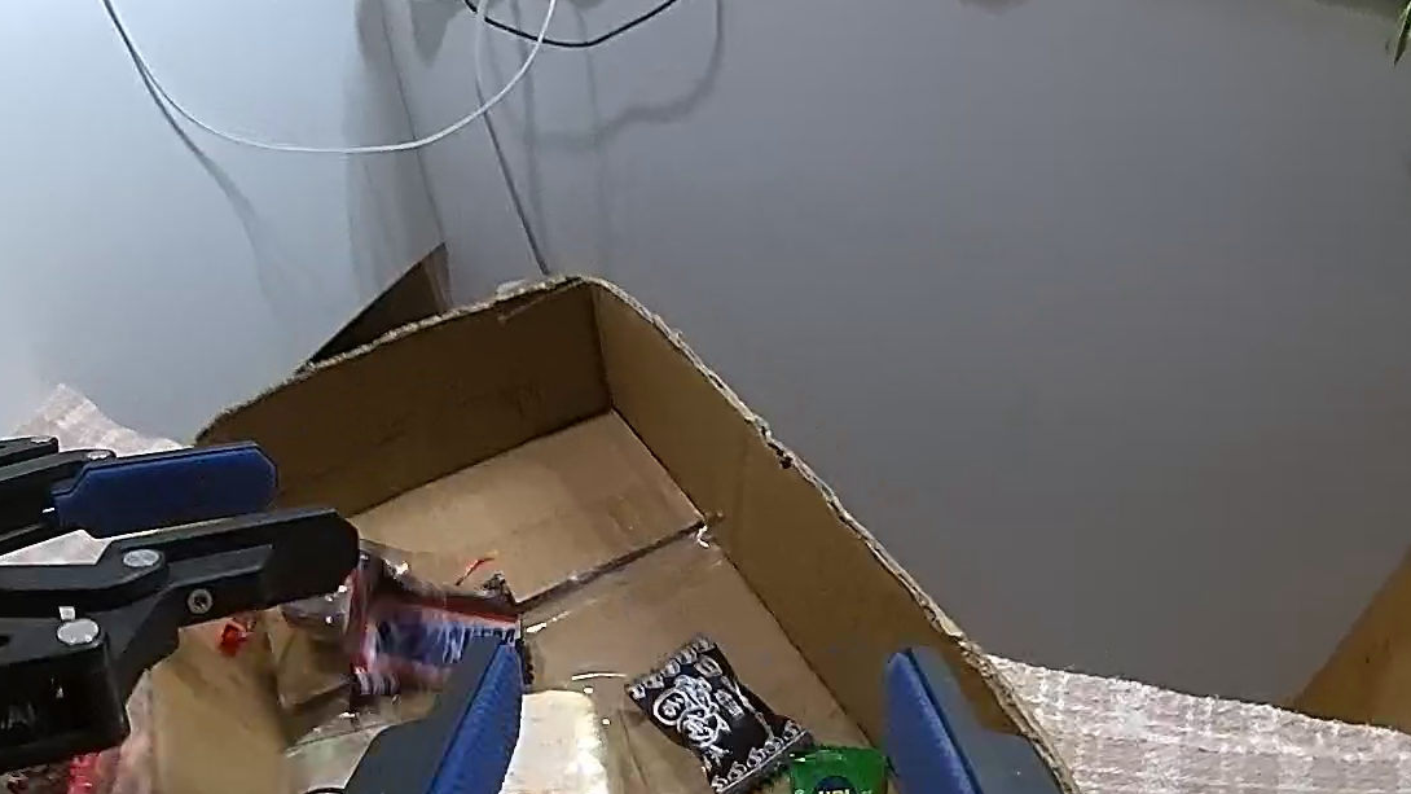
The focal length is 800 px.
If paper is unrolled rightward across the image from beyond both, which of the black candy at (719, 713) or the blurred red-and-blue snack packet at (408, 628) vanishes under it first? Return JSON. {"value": "the blurred red-and-blue snack packet"}
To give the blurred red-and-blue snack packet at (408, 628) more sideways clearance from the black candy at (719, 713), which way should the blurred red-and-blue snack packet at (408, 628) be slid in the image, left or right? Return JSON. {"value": "left"}
